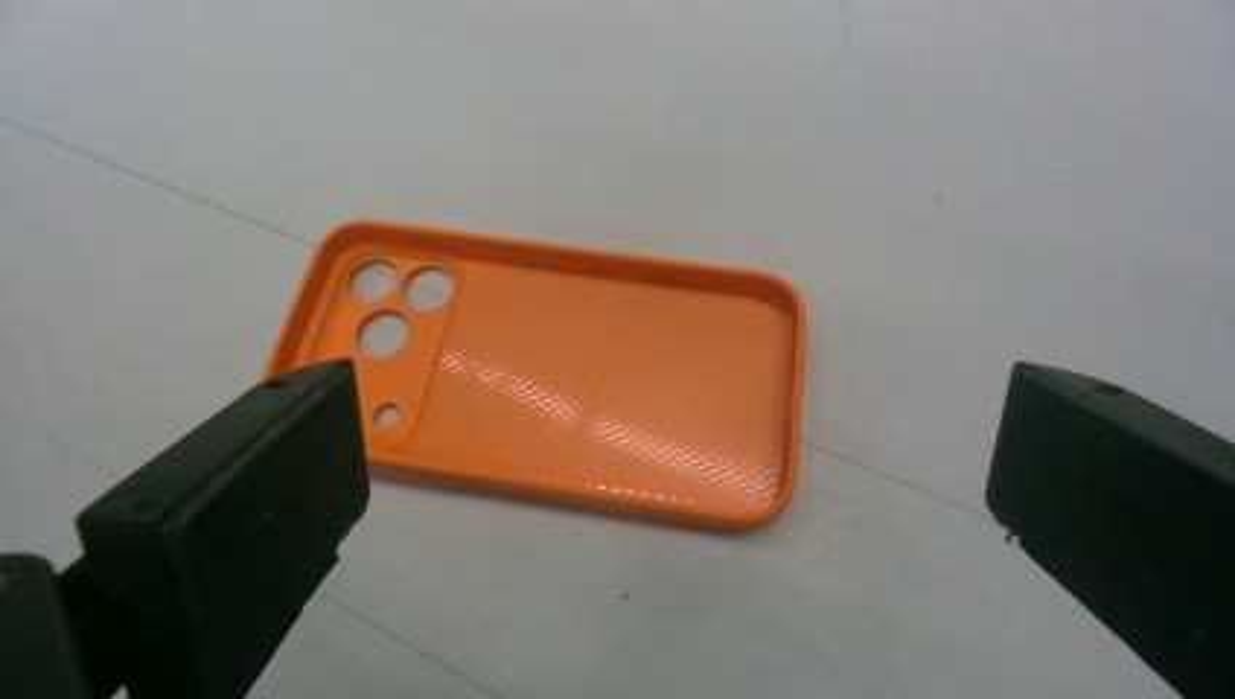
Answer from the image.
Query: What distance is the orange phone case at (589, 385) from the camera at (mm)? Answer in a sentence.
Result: The orange phone case at (589, 385) has a depth from the camera of 189 mm.
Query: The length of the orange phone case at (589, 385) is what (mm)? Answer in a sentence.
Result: The estimate for the length of the orange phone case at (589, 385) is 158 mm.
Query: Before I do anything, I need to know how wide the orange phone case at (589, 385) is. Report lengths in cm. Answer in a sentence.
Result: The width across the orange phone case at (589, 385) works out to 7.6 cm.
